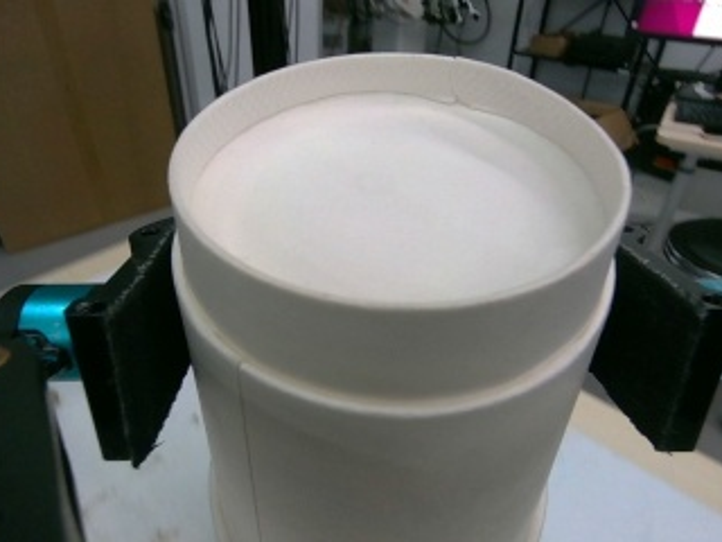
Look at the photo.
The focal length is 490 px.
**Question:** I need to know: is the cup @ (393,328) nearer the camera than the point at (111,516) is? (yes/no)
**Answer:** yes

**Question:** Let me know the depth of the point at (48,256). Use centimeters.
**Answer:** Somewhere near 189.1 centimeters.

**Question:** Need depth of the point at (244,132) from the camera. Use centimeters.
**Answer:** Maybe 8.4 centimeters.

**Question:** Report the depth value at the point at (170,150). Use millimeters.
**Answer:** It's about 2179 millimeters away.

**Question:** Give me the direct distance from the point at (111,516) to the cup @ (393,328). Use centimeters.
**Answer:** roughly 44.5 centimeters

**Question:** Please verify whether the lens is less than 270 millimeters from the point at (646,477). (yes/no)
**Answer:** no

